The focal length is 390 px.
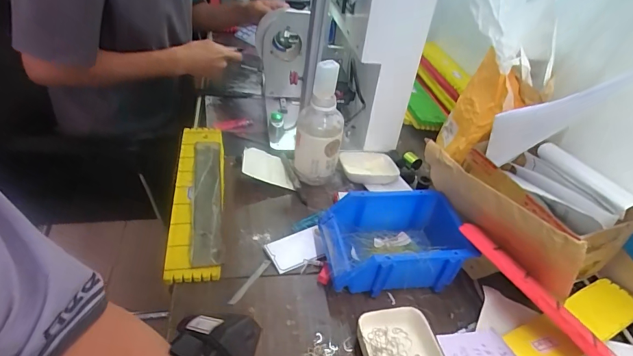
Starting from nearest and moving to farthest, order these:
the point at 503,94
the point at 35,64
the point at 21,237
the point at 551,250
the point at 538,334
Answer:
1. the point at 21,237
2. the point at 551,250
3. the point at 538,334
4. the point at 503,94
5. the point at 35,64

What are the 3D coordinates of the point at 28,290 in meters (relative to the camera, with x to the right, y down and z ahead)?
(-0.198, 0.078, 0.265)

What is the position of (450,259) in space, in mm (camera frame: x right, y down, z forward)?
(163, 99, 468)

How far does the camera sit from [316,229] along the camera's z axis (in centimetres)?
58.0

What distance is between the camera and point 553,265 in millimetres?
413

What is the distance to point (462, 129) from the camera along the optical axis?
645 mm

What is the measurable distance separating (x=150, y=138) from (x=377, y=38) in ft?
1.782

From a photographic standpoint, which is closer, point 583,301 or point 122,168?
point 583,301

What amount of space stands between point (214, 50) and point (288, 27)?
172 mm

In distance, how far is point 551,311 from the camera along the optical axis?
412 millimetres

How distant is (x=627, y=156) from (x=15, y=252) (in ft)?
2.189

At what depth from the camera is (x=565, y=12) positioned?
1.741 feet

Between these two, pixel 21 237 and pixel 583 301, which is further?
pixel 583 301

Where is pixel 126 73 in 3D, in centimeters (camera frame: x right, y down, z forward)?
(-36.7, -20.2, 74.4)

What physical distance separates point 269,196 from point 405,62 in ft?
1.268

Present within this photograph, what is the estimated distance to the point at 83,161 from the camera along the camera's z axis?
0.796 meters

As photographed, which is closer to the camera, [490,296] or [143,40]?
[490,296]

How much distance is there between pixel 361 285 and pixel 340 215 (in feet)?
0.376

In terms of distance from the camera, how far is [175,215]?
56.9 cm

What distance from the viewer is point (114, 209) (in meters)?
0.864

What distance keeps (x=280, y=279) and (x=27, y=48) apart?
64.5cm

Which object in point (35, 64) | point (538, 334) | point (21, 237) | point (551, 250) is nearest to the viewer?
point (21, 237)

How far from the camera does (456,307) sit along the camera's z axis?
49.9 centimetres
